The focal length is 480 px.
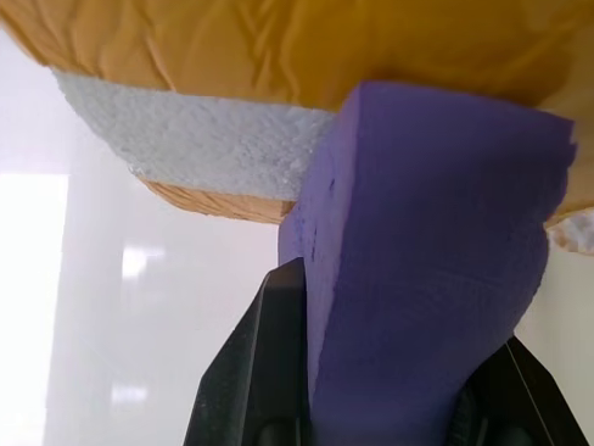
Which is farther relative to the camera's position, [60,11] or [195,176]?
[195,176]

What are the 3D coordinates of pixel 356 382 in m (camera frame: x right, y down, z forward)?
(0.008, 0.021, 0.061)

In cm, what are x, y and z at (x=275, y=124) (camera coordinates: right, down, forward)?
(-0.3, -1.4, 6.9)

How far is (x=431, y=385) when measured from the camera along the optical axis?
63 mm

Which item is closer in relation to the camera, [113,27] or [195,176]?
[113,27]

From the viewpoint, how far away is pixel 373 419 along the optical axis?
0.065 meters

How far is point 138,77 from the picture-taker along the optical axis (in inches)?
2.57

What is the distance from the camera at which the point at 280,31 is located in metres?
0.055

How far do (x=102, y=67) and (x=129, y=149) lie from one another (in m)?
0.020

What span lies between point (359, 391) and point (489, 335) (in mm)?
18

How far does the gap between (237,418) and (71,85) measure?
52mm

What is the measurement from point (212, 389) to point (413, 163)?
39 millimetres

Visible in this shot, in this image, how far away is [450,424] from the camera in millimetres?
67

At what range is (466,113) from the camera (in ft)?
0.176

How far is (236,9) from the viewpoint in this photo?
2.12 inches

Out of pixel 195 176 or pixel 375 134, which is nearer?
pixel 375 134

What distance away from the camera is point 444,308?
0.188 feet

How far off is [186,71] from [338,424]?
0.169 ft

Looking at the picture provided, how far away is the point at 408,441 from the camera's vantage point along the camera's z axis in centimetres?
6.8

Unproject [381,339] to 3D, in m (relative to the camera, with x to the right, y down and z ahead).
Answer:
(0.010, 0.014, 0.058)
